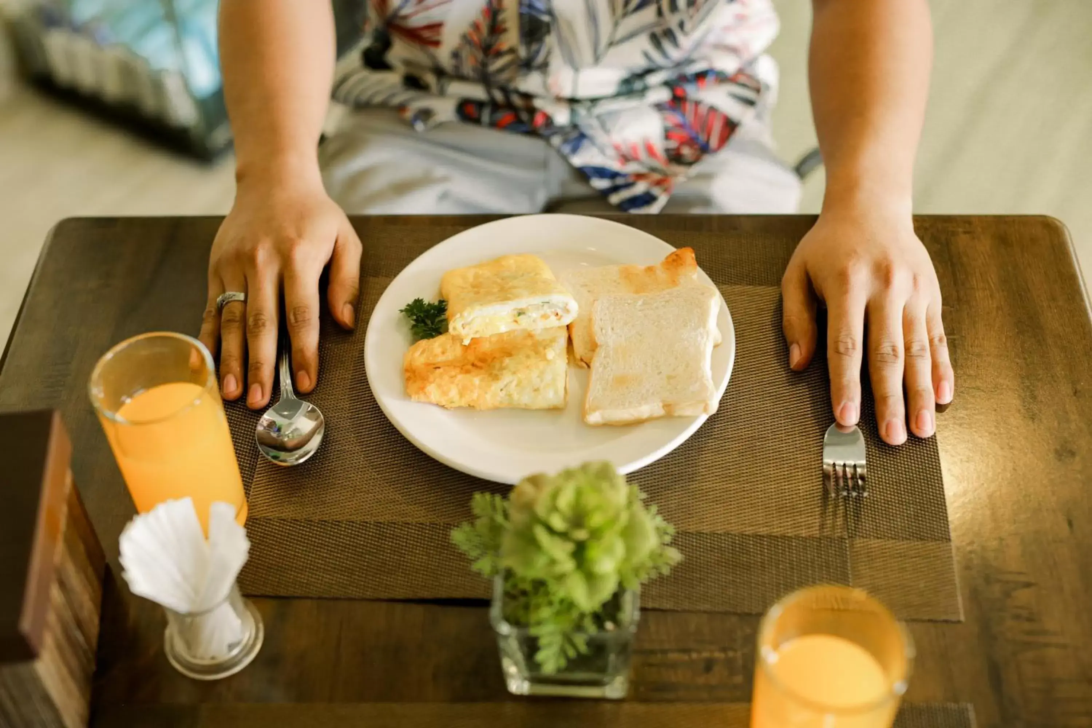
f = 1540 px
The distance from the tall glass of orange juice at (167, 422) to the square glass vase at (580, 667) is 27 centimetres.
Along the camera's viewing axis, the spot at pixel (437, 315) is 106 centimetres out.
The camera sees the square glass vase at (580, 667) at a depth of 86 centimetres.
